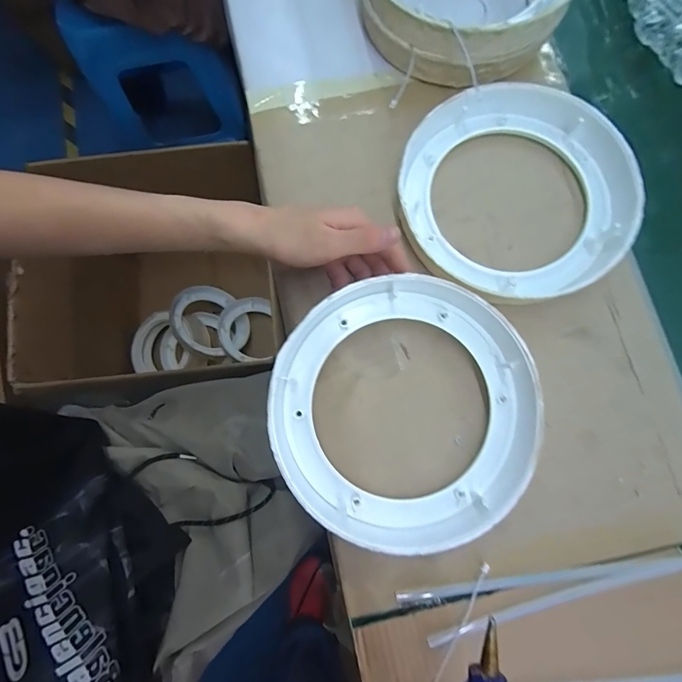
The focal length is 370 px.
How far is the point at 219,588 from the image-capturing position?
0.378 m

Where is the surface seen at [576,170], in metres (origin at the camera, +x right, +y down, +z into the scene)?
(0.233, -0.169, 0.364)

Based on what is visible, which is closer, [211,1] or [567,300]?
[567,300]

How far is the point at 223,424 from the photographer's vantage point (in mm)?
402

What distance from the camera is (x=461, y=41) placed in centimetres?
34.2

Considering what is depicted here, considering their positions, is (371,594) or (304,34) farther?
(304,34)

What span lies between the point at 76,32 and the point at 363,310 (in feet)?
3.070

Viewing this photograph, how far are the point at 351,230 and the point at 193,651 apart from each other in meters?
0.433

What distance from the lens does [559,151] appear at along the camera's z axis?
36.8cm

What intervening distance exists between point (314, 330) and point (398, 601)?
0.771 feet

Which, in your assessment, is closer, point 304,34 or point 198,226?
point 198,226

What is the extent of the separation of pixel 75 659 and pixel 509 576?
35.0 cm

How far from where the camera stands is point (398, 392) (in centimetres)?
34.2

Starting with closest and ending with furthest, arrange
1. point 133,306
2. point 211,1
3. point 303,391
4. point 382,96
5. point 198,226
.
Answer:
1. point 198,226
2. point 303,391
3. point 382,96
4. point 211,1
5. point 133,306

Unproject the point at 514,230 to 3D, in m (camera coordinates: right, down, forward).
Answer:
(0.172, -0.110, 0.366)

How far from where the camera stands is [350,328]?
1.053ft

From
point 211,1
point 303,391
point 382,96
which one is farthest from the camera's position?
point 211,1

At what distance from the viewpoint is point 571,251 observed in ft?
1.149

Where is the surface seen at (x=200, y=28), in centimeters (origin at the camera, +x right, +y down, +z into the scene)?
(-29.1, -64.4, 75.7)

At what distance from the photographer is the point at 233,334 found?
1.061 meters

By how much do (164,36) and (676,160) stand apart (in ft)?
3.070

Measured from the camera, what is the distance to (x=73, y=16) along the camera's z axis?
725 mm

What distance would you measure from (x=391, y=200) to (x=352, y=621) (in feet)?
1.245
